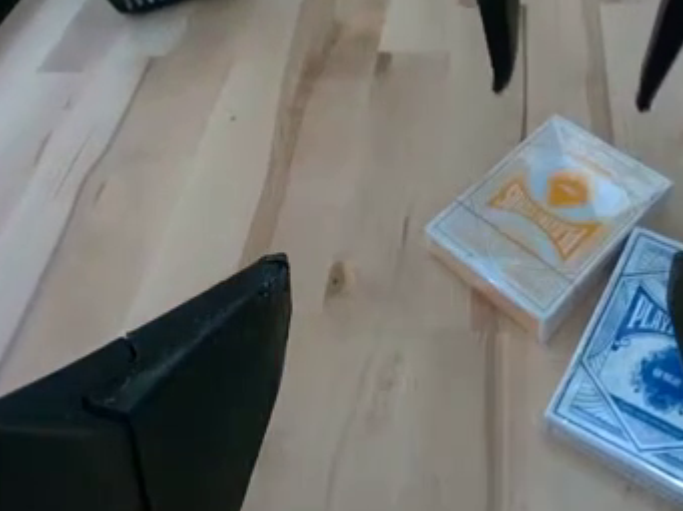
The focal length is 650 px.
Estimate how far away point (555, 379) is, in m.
0.25
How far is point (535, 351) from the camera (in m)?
0.26
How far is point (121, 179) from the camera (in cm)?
34.2
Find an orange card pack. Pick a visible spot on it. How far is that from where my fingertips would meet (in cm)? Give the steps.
Where the fingertips would meet: pixel (484, 279), depth ≈ 11.0 cm
Orange card pack: pixel (527, 237), depth ≈ 27.3 cm
Ahead = object depth − fingertip depth = 27.3 − 11.0 = 16.3 cm
Right of the fingertips ≈ 3.3 cm
Down from the fingertips ≈ 1.1 cm
Distance = √(ahead² + right² + down²) = √(16.3² + 3.3² + 1.1²) = 16.7 cm
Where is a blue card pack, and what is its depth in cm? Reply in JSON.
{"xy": [625, 411], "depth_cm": 22.4}
